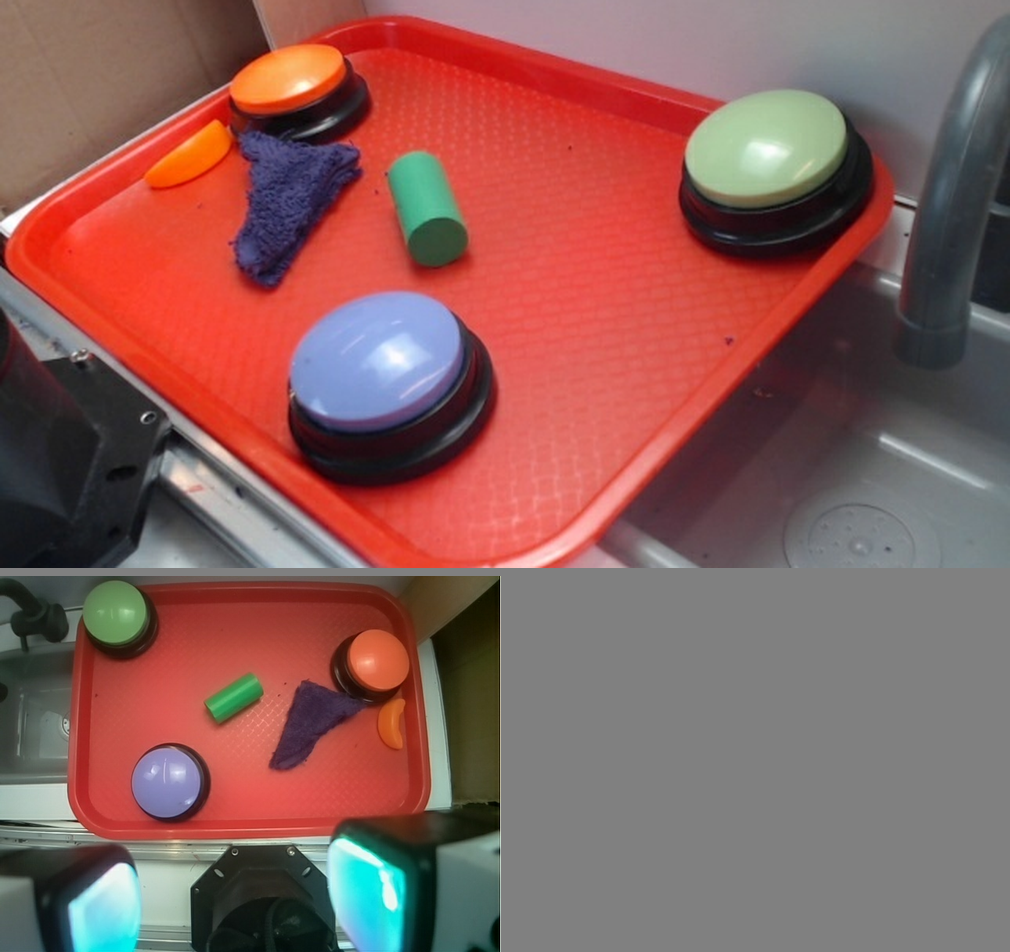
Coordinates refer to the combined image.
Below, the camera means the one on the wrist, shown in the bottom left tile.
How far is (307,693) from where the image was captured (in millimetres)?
307

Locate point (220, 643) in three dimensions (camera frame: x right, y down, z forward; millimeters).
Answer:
(-22, -160, 330)

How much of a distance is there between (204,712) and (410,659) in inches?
11.05

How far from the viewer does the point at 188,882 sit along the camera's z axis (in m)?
0.311

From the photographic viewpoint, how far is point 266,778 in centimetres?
31.9

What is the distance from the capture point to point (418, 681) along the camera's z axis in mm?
324

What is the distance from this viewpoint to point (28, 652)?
330 millimetres

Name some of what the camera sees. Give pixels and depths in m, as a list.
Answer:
- orange crescent (391, 722): 0.321 m

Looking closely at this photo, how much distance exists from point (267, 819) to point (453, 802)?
0.257 meters

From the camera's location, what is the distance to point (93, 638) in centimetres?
30.5

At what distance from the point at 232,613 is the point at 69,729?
26.3 centimetres

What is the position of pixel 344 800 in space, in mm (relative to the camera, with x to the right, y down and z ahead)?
(134, 41, 321)

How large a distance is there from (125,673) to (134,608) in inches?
3.09

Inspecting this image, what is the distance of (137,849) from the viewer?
1.024 feet

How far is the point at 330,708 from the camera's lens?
0.307 metres
